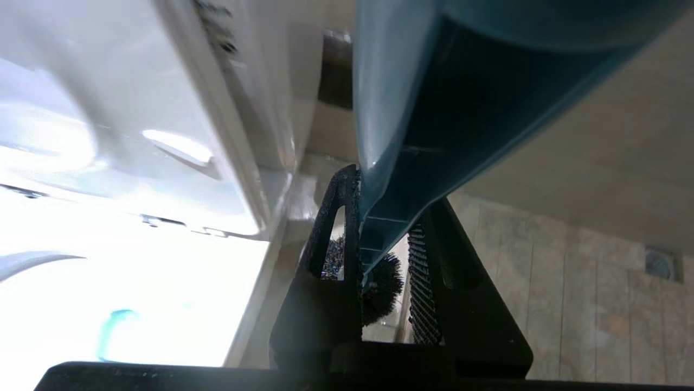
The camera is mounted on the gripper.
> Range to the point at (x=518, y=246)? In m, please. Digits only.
0.840
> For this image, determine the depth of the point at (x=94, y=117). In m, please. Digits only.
0.220
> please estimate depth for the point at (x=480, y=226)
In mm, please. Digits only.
850
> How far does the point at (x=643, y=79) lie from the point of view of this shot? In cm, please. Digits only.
43.1
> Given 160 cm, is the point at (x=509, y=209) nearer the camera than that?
yes
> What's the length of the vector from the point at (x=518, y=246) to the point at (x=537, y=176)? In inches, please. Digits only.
8.7
